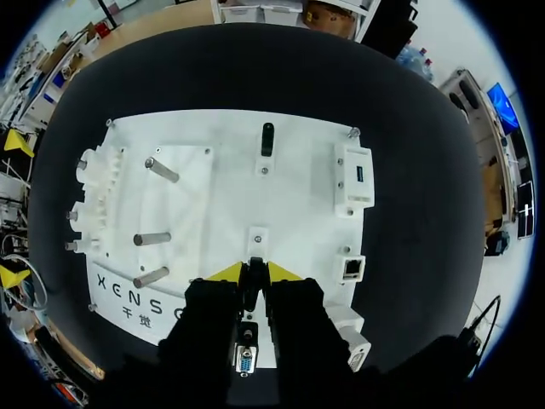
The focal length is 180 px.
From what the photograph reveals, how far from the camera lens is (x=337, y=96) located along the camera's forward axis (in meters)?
0.169

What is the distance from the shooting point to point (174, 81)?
0.169 metres

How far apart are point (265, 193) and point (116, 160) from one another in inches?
6.08

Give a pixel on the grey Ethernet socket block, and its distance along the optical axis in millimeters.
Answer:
(353, 268), 122 millimeters

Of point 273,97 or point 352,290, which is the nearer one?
point 352,290

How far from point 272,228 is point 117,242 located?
15.5 cm

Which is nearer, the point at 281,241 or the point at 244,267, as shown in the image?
the point at 244,267

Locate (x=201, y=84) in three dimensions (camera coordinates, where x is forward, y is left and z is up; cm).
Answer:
(16.8, 7.1, 13.2)

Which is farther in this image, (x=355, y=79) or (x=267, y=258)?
(x=355, y=79)

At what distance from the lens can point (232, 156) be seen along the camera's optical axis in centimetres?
14.9

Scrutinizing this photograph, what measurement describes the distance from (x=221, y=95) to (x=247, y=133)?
0.061 metres

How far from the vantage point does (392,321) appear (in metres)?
0.133

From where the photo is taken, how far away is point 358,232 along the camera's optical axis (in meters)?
0.141

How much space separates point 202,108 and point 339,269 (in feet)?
0.646

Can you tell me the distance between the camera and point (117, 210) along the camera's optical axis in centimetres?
13.8

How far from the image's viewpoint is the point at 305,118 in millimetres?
157

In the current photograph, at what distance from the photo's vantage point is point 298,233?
0.460ft

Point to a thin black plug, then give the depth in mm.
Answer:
(254, 280), 100 mm

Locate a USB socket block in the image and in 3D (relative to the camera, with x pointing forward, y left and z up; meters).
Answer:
(358,174), at (0.128, -0.076, 0.020)

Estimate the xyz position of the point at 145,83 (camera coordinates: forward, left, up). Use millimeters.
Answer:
(169, 162, 161)

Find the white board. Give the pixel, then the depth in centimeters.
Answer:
(220, 153), 14.9 centimeters
